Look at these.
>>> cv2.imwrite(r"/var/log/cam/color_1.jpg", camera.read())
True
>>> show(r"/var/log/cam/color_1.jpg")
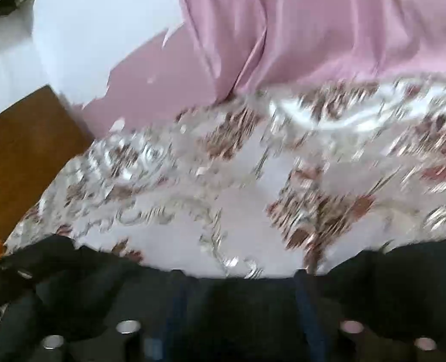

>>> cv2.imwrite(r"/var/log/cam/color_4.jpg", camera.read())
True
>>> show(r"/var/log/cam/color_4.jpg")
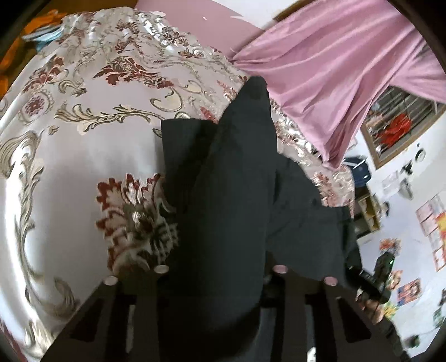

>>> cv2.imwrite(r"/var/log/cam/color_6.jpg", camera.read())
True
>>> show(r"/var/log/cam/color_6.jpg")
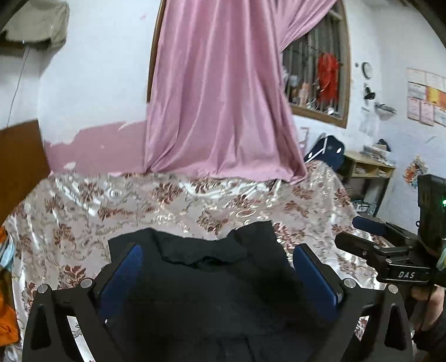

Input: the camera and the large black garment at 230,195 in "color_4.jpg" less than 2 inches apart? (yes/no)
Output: No
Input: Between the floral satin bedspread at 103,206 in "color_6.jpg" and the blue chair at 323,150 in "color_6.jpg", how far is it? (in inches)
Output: That's roughly 61.4 inches.
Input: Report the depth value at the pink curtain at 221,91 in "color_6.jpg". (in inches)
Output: The camera is 41.4 inches from the pink curtain at 221,91 in "color_6.jpg".
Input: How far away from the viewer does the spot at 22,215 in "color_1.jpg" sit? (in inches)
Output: About 33.7 inches from the camera.
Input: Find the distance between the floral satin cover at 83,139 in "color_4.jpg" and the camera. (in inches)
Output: It's 4.1 inches away.
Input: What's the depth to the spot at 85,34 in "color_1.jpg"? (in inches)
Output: I'd estimate 36.7 inches.
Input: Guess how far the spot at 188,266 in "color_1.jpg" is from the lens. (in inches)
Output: 10.0 inches from the camera.
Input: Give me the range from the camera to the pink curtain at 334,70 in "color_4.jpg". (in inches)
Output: The camera is 28.1 inches from the pink curtain at 334,70 in "color_4.jpg".
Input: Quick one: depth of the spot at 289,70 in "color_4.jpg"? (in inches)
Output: Depth: 31.2 inches.
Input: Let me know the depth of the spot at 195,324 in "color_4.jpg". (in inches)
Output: Roughly 2.4 inches from the viewpoint.
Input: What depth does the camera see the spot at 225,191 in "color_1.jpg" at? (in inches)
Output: Close to 14.0 inches.
